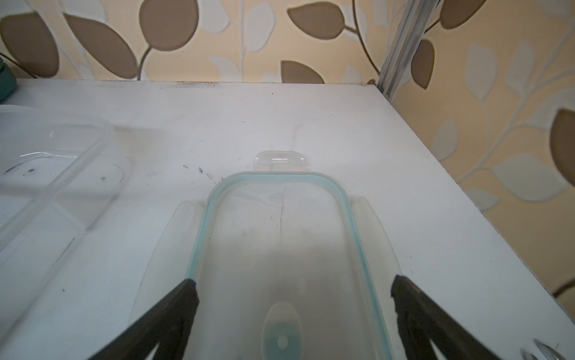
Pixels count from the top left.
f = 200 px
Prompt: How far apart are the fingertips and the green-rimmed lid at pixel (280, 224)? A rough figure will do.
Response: 12 centimetres

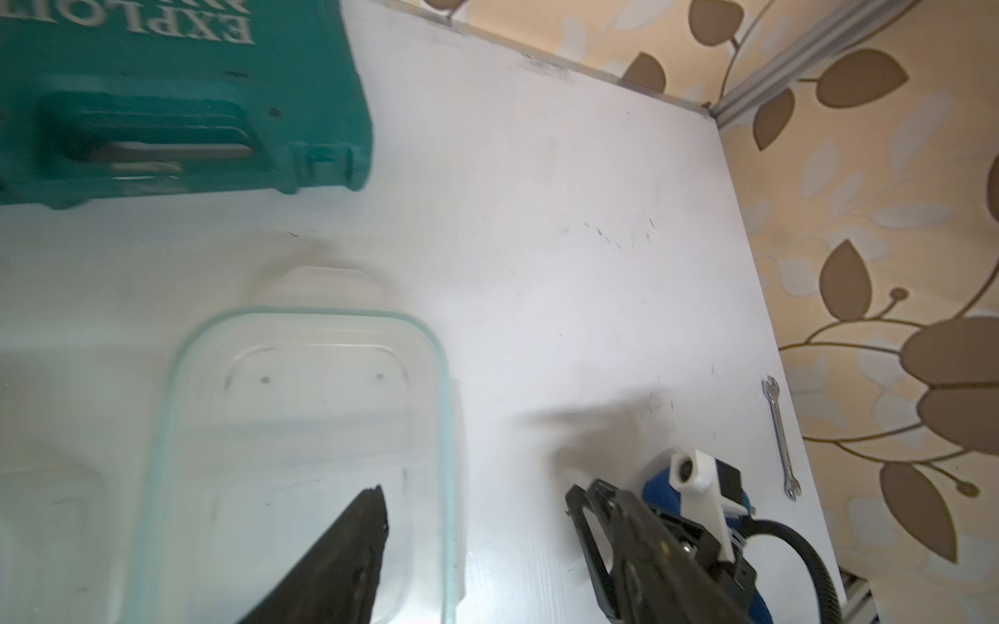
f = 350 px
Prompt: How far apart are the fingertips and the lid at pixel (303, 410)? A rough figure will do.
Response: 20 centimetres

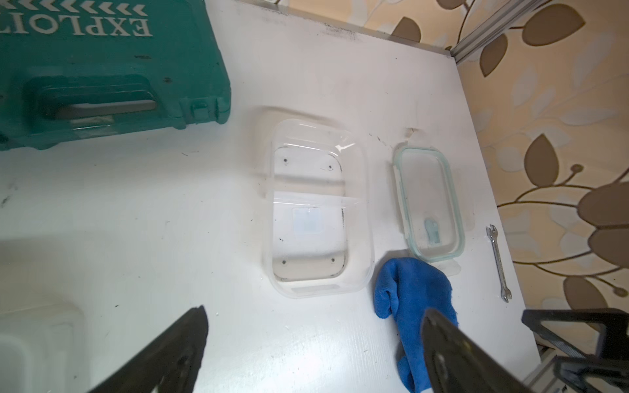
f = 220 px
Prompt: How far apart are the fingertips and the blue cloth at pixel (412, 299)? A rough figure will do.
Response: 28 centimetres

